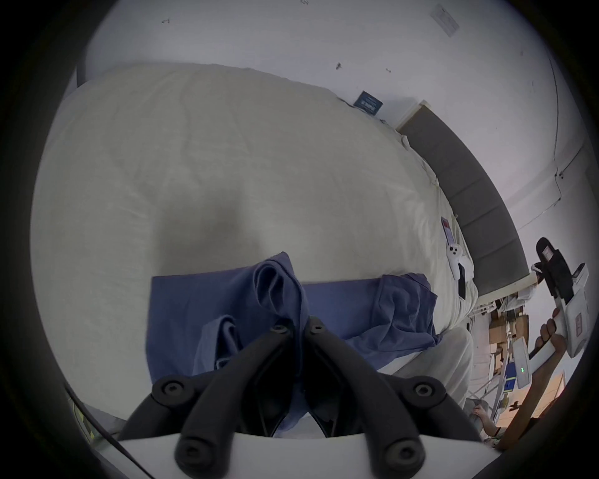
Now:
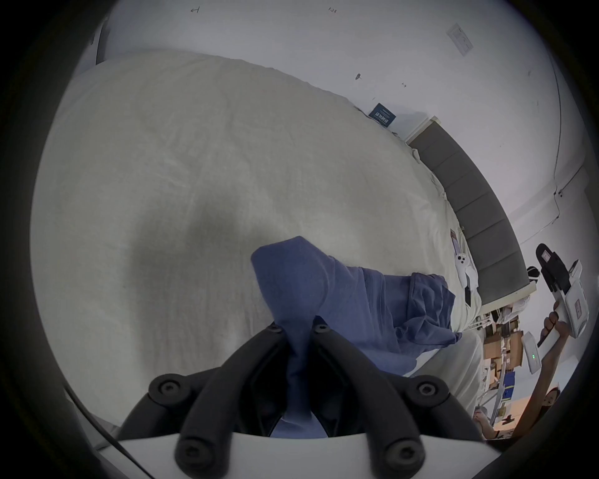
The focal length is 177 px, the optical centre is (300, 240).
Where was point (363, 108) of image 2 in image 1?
[347, 98]
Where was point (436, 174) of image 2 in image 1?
[427, 161]
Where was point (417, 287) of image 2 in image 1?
[385, 291]
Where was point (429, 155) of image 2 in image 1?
[420, 140]
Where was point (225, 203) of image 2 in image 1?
[177, 228]
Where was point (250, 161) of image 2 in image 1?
[202, 181]
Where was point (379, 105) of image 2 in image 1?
[364, 93]
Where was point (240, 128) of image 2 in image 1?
[195, 147]
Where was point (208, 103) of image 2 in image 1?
[169, 124]
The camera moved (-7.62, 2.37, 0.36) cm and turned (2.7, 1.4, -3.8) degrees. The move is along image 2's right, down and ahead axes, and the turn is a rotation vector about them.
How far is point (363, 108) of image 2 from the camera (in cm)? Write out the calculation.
Same point in image 1: (347, 98)
Lens distortion: too large to triangulate
Depth by eye ~ 86.6 cm
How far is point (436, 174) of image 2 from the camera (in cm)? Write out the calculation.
Same point in image 1: (427, 161)
Lens distortion: too large to triangulate
Depth by eye ~ 79.1 cm
